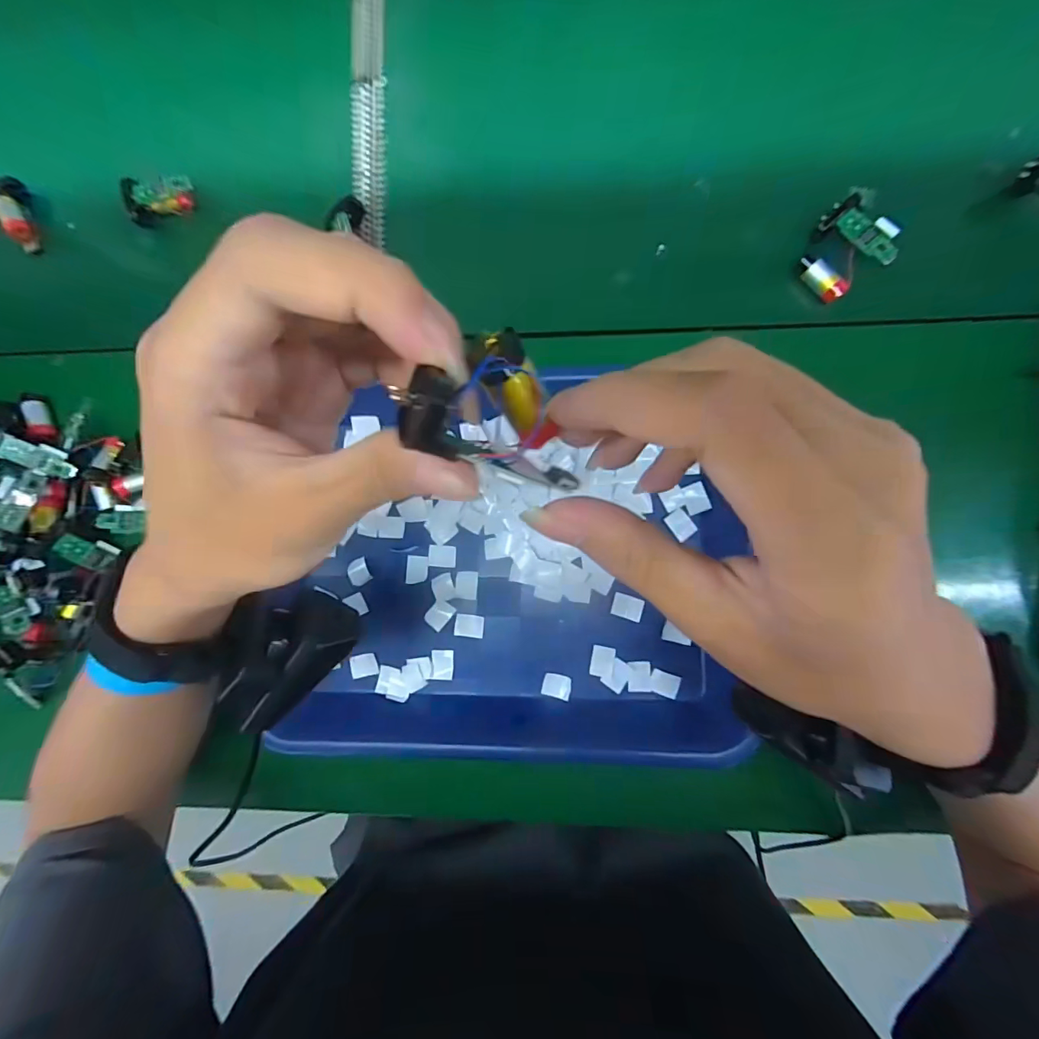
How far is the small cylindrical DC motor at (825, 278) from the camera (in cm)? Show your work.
Opposite edges: (800, 261), (844, 296)
Actual size ≈ 3.9 cm
Apparent size = √((844 − 800)² + (296 − 261)²) = 56 px
Focal length ≈ 470 px
Distance from the camera = focal length × actual size / apparent size = 470 × 3.9 / 56 = 32.7 cm
